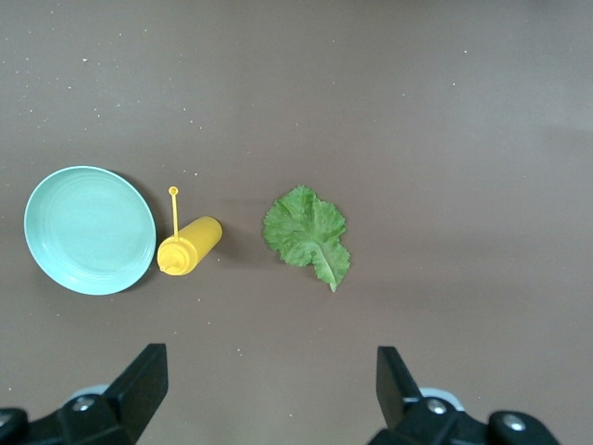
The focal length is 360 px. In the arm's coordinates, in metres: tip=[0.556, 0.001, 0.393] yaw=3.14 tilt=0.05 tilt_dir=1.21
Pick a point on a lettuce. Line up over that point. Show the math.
Lettuce: at (303, 226)
Going straight down, the gripper lands at: (293, 222)
Gap right in the image ≈ 0.015 m
Gap up in the image ≈ -0.007 m
Image right, in the arm's axes = (cos(yaw), sin(yaw)) = (cos(3.14), sin(3.14)) = (-1.000, 0.002)
Image up, in the arm's axes = (-sin(yaw), cos(yaw)) = (-0.002, -1.000)
Move = gap right × image right + gap up × image up = 0.015 × (-1.000, 0.002) + (-0.007) × (-0.002, -1.000) = (-0.015, 0.007) m
New position = tip + move = (0.556, 0.001) + (-0.015, 0.007) = (0.541, 0.008) m
Distance to move = √((-0.015)² + 0.007²) = 0.017 m
Already lined up (within 0.02 m)? 0.017 < 0.02, so yes
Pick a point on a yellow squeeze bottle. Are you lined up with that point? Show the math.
Yellow squeeze bottle: at (183, 249)
Going straight down, the gripper lands at: (293, 222)
Gap right in the image ≈ -0.123 m
Gap up in the image ≈ -0.008 m
Image right, in the arm's axes = (cos(yaw), sin(yaw)) = (cos(3.14), sin(3.14)) = (-1.000, 0.002)
Image up, in the arm's axes = (-sin(yaw), cos(yaw)) = (-0.002, -1.000)
Move = gap right × image right + gap up × image up = -0.123 × (-1.000, 0.002) + (-0.008) × (-0.002, -1.000) = (0.123, 0.008) m
New position = tip + move = (0.556, 0.001) + (0.123, 0.008) = (0.679, 0.009) m
Distance to move = √(0.123² + 0.008²) = 0.123 m
Lined up (within 0.02 m)? 0.123 ≥ 0.02, so no
